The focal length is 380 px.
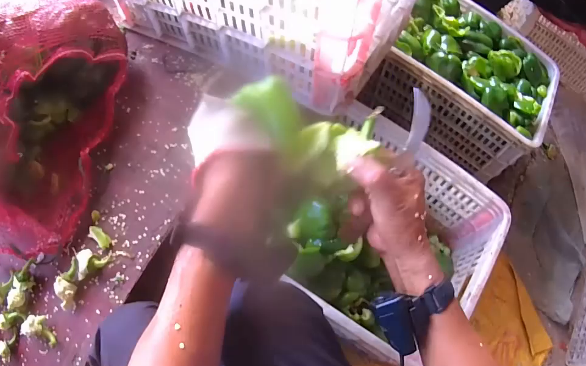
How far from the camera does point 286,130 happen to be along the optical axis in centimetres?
34.2

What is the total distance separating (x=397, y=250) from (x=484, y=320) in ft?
2.049

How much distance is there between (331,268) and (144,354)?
39.9 centimetres

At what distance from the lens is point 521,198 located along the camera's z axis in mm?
911

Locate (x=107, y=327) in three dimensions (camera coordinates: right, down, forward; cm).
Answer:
(-24.1, 18.1, 41.7)

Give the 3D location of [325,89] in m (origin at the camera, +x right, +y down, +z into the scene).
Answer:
(0.048, -0.138, 0.534)

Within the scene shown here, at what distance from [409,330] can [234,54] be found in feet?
1.578

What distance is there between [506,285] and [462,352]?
605mm

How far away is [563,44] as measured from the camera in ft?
3.232

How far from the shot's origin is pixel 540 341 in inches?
30.02

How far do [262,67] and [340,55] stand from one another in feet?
0.510

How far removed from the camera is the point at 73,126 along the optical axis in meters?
0.582

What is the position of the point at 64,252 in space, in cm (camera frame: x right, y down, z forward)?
(-35.2, 9.6, 49.7)

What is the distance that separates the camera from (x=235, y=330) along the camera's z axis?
0.363m

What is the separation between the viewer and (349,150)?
1.165ft

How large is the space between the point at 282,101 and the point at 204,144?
87mm

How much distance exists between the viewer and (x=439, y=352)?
0.350 m

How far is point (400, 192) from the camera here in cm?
35.8
